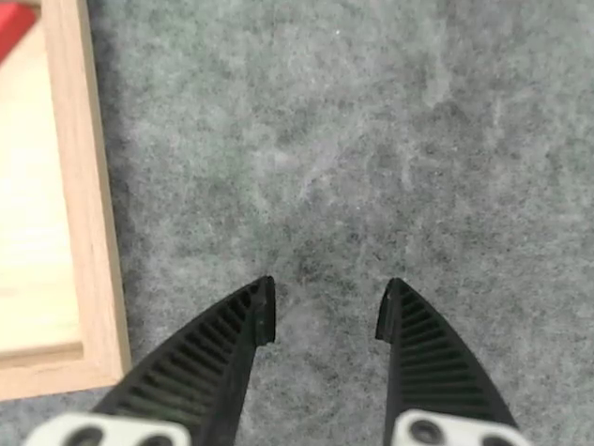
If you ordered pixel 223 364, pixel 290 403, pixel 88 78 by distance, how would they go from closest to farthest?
1. pixel 223 364
2. pixel 88 78
3. pixel 290 403

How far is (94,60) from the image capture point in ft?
0.419

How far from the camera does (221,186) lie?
134 mm

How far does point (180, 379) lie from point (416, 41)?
120 millimetres

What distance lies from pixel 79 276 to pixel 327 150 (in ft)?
0.274

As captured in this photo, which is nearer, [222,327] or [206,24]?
[222,327]

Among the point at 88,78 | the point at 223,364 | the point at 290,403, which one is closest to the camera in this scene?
the point at 223,364

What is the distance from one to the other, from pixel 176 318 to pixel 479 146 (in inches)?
4.48

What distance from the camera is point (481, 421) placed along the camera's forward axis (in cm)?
7.9

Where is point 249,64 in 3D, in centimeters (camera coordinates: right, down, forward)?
(-1.5, -4.9, 13.2)

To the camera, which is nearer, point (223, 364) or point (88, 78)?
point (223, 364)

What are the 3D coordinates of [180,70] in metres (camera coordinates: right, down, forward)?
(-0.036, -0.047, 0.130)

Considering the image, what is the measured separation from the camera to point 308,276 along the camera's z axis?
140mm

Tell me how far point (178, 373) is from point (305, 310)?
6.0 centimetres

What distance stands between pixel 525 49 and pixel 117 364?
16.2 centimetres

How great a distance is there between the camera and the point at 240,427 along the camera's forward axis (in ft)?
0.457

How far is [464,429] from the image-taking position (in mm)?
75

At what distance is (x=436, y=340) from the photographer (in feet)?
0.333

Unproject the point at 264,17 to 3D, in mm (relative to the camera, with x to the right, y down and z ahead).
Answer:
(-10, -63, 131)

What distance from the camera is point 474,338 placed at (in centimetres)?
14.9

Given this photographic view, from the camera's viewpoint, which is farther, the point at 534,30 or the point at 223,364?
the point at 534,30

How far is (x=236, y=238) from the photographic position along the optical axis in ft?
0.446
